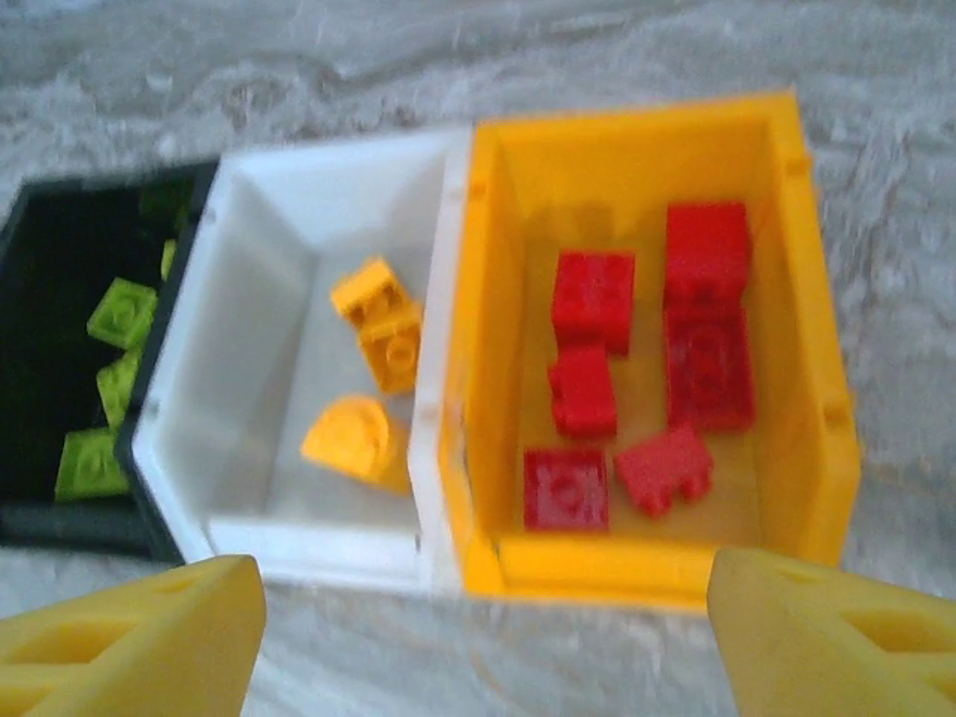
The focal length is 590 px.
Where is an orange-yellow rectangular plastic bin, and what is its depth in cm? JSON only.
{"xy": [807, 327], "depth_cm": 17.5}
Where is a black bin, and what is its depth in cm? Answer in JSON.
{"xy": [47, 271], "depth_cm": 30.0}
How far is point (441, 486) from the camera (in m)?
0.19
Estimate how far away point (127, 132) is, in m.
0.42
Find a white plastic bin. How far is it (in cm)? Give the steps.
Position in the image: (254, 327)
Opposite edges: (276, 580), (313, 146)
Span in the image = sqrt((313 - 276)^2 + (580 - 146)^2) = 436 px
Actual span ≈ 18.4 cm
Depth = focal length * actual span / span in the image = 590 * 18.4 / 436 = 24.9 cm
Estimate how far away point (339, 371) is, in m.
0.30
